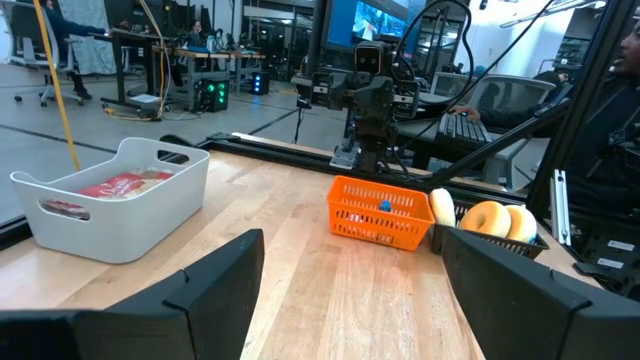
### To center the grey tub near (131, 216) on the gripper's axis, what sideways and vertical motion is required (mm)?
208 millimetres left / 90 millimetres down.

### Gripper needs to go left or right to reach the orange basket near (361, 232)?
Right.

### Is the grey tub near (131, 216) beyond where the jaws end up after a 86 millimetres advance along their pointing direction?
Yes.

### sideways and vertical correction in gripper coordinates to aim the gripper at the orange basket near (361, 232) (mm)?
45 millimetres right / 171 millimetres down.

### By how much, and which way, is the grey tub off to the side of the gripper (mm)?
208 millimetres left.

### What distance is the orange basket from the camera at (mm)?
468 millimetres.

